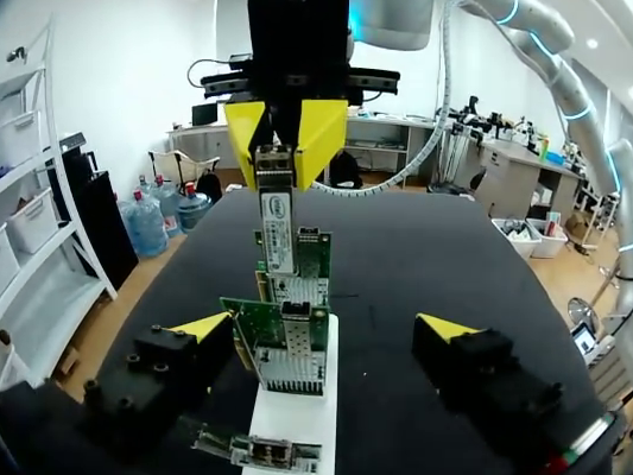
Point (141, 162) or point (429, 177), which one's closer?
point (141, 162)
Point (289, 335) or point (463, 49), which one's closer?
point (289, 335)
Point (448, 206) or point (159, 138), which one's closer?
point (448, 206)
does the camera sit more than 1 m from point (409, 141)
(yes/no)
yes
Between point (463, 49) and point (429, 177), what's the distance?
1.70 m or so.
